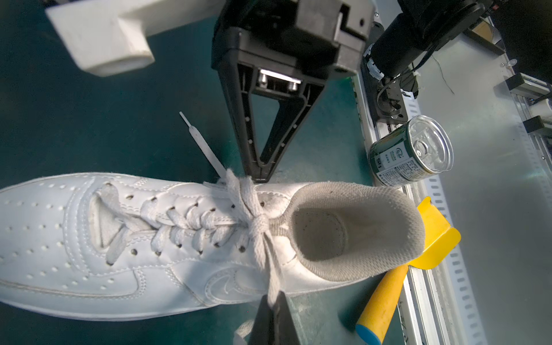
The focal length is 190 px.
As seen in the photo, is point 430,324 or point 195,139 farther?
point 430,324

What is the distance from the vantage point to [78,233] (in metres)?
0.105

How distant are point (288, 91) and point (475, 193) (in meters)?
0.423

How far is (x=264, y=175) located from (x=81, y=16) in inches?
4.74

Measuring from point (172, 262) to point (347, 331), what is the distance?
7.75 inches

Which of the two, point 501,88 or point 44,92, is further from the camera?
point 501,88

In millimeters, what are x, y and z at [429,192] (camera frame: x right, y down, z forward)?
(246, 4, 303)

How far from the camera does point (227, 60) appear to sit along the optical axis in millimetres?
105

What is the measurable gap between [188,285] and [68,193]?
84 mm

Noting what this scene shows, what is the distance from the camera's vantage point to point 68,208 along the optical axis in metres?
0.107

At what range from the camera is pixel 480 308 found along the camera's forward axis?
28.3 centimetres

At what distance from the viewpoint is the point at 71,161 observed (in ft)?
0.540

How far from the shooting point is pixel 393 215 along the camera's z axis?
131 mm

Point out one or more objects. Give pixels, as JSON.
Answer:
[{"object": "laces", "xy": [254, 222]}]

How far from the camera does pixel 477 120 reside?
0.415 meters

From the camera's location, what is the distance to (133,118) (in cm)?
18.9

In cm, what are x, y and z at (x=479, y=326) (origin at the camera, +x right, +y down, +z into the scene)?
(29.3, 17.9, 27.3)

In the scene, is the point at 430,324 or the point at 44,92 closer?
the point at 44,92
